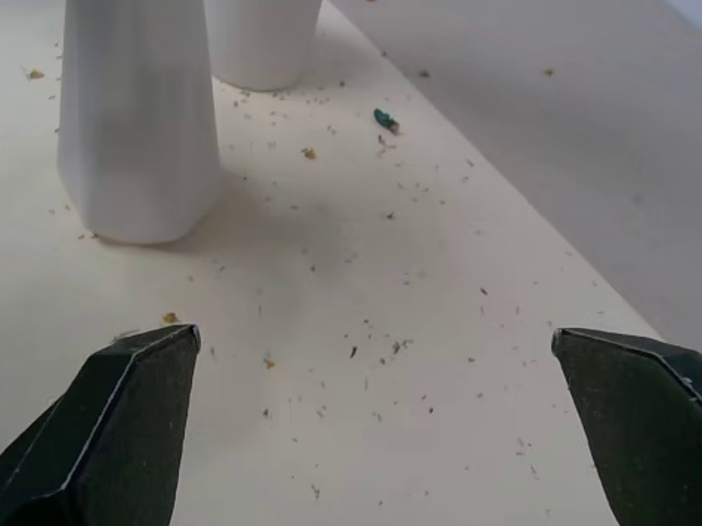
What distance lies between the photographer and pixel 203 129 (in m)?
0.273

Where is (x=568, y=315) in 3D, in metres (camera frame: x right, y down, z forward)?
(0.136, 0.033, 0.367)

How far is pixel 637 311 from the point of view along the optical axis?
15.17 inches

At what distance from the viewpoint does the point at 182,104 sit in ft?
0.824

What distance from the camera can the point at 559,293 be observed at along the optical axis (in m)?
0.376

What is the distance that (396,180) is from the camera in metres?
0.391

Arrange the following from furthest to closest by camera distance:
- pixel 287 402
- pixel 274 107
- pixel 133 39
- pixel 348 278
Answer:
pixel 274 107 → pixel 348 278 → pixel 287 402 → pixel 133 39

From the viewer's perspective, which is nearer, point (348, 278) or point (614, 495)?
point (614, 495)

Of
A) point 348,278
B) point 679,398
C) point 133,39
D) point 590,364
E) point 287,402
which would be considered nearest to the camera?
point 679,398

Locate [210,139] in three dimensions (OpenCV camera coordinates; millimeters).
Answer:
(-68, -60, 284)

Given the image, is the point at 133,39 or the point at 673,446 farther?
the point at 133,39

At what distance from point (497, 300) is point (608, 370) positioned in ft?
0.900

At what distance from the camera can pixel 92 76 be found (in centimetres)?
23.1

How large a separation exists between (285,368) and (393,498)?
0.081 m

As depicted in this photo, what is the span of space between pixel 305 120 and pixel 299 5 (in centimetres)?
7.3

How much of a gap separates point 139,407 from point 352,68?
0.407 metres

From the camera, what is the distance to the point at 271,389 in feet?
0.924

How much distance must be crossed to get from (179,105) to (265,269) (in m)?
0.104

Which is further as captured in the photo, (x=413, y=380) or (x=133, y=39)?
(x=413, y=380)

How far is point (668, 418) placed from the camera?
0.074 meters

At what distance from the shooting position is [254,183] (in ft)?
1.157

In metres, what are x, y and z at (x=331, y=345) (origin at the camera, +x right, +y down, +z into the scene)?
(-0.010, 0.043, 0.306)

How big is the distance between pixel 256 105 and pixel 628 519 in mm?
356
